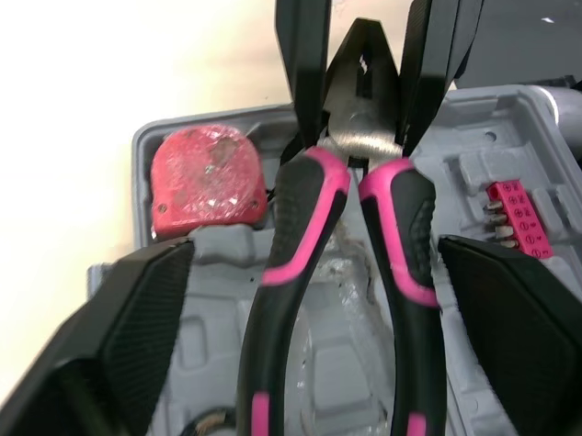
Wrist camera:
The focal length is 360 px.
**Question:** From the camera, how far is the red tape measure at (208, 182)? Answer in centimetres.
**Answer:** Approx. 19.1 cm

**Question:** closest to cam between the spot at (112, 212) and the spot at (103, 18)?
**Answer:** The spot at (112, 212)

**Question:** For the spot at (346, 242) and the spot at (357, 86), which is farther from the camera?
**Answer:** The spot at (346, 242)

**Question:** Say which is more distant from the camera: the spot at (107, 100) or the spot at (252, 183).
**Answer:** The spot at (107, 100)

